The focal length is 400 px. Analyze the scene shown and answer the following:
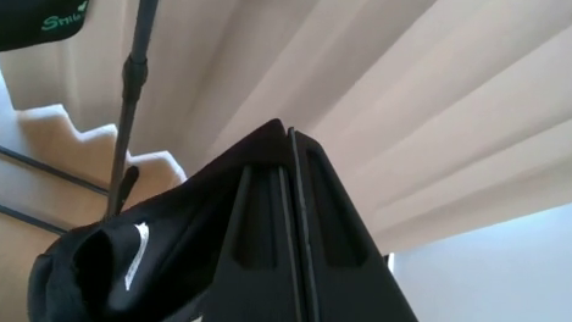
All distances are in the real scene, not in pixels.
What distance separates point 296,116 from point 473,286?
2.228 ft

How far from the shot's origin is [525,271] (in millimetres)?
1012

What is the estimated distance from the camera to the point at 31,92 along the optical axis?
118.7 cm

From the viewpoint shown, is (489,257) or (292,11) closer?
(292,11)

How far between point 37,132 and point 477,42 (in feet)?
4.123

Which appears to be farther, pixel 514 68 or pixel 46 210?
pixel 46 210

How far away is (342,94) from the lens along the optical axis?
87.3cm

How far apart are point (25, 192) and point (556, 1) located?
4.421 ft

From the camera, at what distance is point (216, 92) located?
0.991 m

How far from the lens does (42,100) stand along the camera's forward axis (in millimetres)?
1223

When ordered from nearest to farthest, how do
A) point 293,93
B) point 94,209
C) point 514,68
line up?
1. point 514,68
2. point 293,93
3. point 94,209

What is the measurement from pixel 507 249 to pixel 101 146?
1.263 meters

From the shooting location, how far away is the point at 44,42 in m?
0.760

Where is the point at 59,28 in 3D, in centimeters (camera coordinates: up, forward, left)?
(26.3, 74.6, 44.9)

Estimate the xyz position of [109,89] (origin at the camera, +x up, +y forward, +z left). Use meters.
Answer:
(0.206, 1.099, 0.508)

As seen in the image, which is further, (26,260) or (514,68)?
(26,260)

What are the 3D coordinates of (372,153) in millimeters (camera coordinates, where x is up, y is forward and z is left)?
(20, 1020, -218)

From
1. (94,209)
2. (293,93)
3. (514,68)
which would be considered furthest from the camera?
(94,209)

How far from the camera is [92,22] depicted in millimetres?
860

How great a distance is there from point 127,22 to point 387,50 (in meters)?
0.543

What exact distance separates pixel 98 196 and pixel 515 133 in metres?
1.165

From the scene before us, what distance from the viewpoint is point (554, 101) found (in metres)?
0.743

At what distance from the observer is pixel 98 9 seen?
809mm
